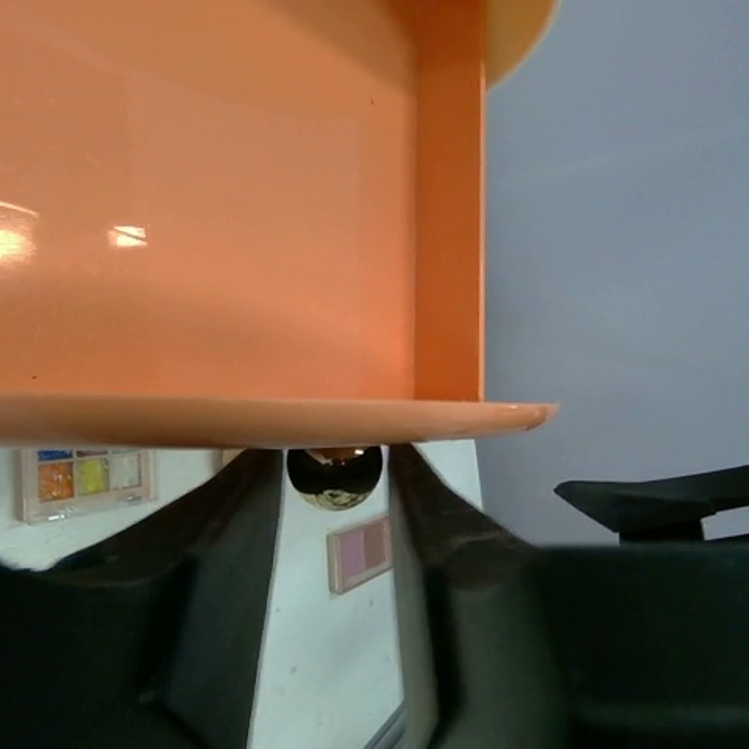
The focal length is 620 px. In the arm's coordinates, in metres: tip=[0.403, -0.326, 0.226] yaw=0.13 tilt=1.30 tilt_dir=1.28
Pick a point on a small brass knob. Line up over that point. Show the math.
Small brass knob: pixel (336, 476)
Where the gripper would land: (333, 449)
Gap right in the picture ≈ -0.004 m
Gap up in the picture ≈ -0.007 m
Picture right, in the arm's axes = (cos(yaw), sin(yaw)) = (cos(0.13), sin(0.13)) = (0.992, 0.130)
Picture up, in the arm's axes = (-sin(yaw), cos(yaw)) = (-0.130, 0.992)
Move = gap right × picture right + gap up × picture up = -0.004 × (0.992, 0.130) + (-0.007) × (-0.130, 0.992) = (-0.003, -0.007) m
Goal = tip + move = (0.403, -0.326) + (-0.003, -0.007) = (0.400, -0.333) m
Length of the move = √((-0.003)² + (-0.007)²) = 0.008 m
Already lined up (within 0.02 m)? 0.008 < 0.02, so yes
